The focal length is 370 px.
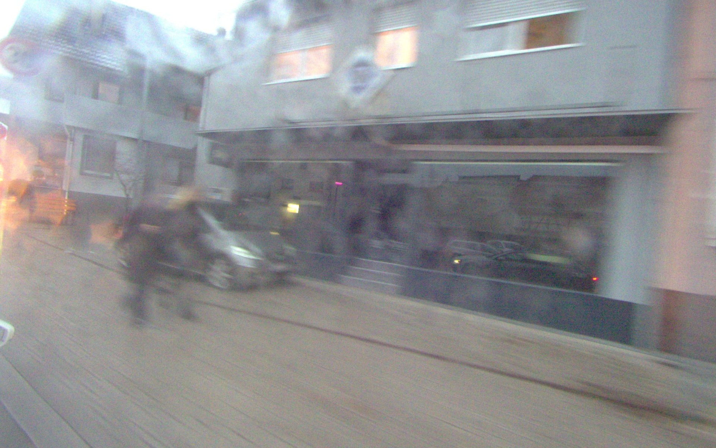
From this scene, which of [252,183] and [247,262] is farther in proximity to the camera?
[252,183]

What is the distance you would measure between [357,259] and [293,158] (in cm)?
286

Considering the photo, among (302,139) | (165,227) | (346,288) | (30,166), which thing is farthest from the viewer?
(30,166)

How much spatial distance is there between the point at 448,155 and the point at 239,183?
5695mm

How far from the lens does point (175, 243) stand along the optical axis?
4.66 metres

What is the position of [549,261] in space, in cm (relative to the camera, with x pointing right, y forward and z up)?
(344, 665, -47)

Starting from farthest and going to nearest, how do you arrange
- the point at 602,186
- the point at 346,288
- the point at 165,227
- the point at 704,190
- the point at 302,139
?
the point at 602,186
the point at 302,139
the point at 346,288
the point at 704,190
the point at 165,227

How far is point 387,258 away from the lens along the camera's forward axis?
27.9 ft

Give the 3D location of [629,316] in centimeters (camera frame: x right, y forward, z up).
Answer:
(421, 573, -124)

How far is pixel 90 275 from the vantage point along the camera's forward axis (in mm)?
6632

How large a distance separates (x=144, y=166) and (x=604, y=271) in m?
17.2

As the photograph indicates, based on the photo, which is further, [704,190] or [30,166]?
[30,166]

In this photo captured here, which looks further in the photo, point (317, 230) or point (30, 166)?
point (30, 166)

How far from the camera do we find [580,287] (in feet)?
22.4

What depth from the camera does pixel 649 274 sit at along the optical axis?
18.5ft

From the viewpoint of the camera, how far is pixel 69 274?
258 inches

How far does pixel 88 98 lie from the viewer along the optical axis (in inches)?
644

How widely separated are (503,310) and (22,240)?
12.2 m

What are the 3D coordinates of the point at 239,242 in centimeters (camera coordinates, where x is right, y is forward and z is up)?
(-212, 652, -14)

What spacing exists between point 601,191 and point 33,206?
19860 millimetres

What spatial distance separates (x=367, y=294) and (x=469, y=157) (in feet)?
10.7

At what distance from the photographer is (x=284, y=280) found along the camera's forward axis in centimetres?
702

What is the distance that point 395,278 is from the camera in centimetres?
787
